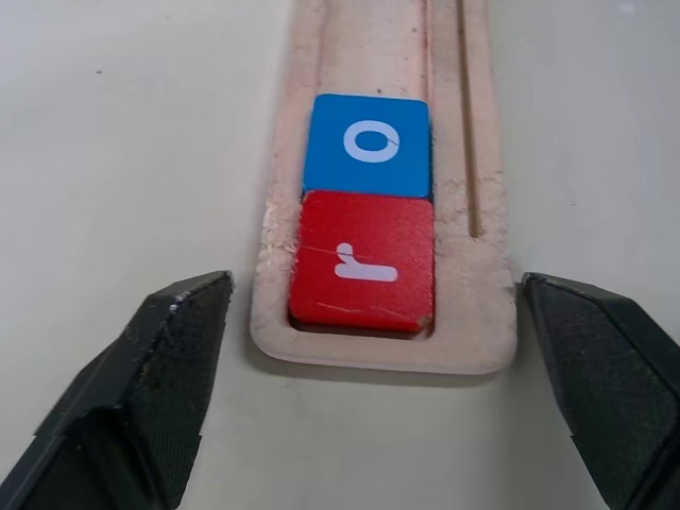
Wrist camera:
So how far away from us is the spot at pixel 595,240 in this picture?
About 10.6 centimeters from the camera.
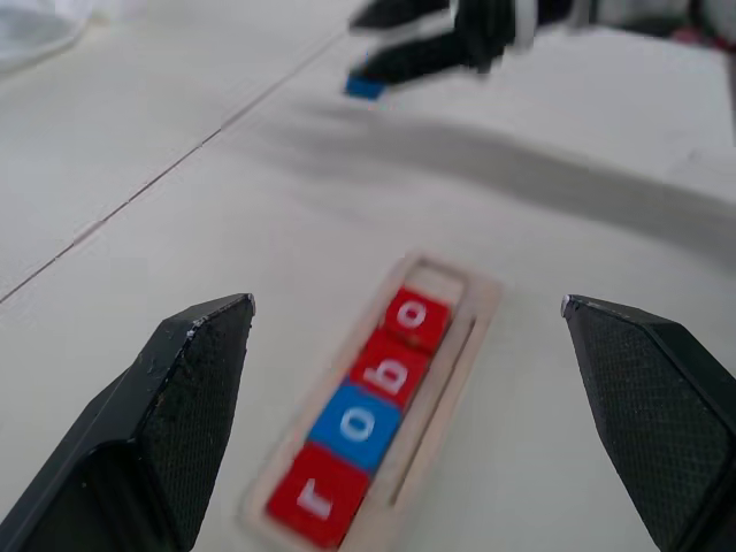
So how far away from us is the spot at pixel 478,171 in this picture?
About 33.3 centimeters from the camera.
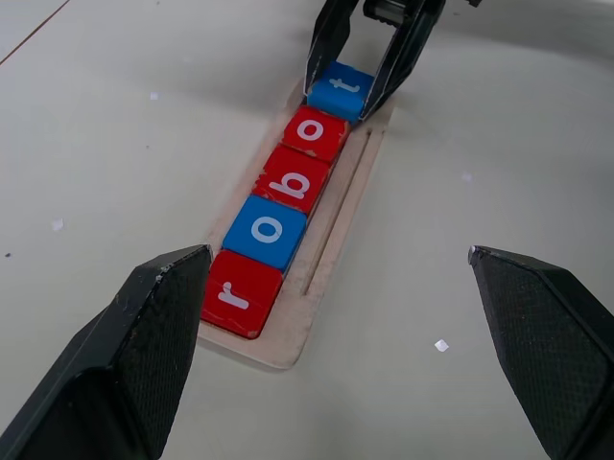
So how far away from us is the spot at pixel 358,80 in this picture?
About 21.6 centimeters from the camera.
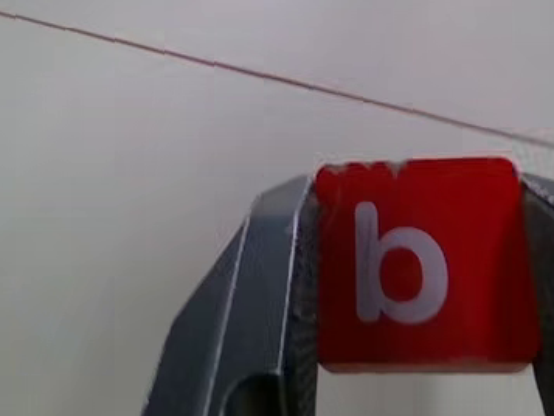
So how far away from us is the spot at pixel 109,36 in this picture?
About 20.7 centimeters from the camera.
